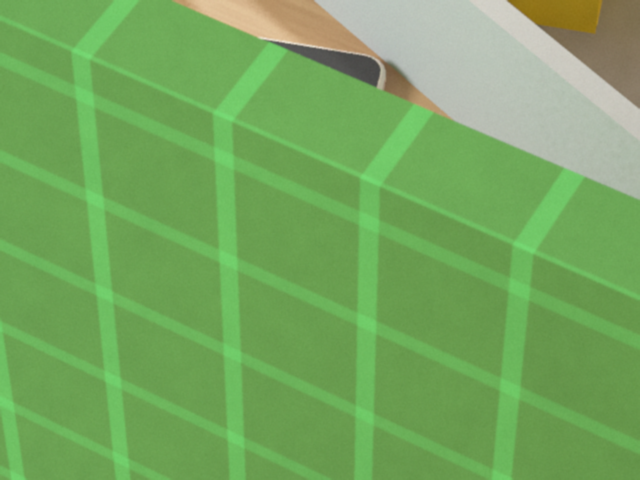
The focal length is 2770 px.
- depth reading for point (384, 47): 115.3 cm
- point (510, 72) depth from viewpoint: 108.2 cm
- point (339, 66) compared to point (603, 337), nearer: Point (603, 337)
